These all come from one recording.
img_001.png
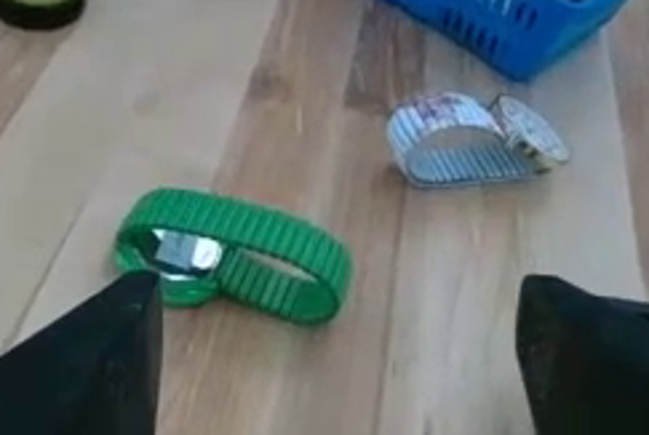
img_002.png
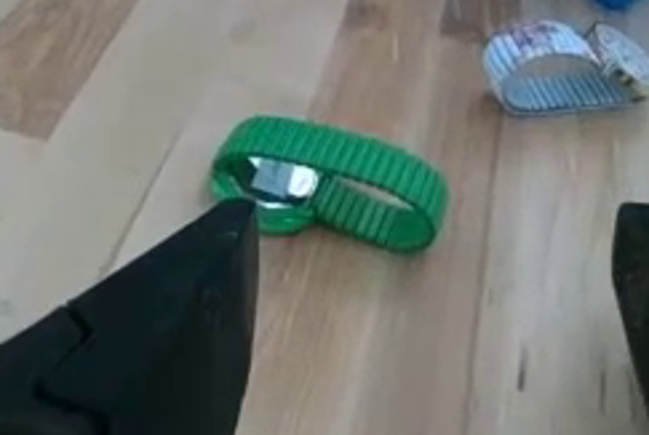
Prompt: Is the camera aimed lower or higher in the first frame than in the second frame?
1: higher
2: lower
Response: 1: higher

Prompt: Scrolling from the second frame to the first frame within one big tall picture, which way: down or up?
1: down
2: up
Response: 2: up

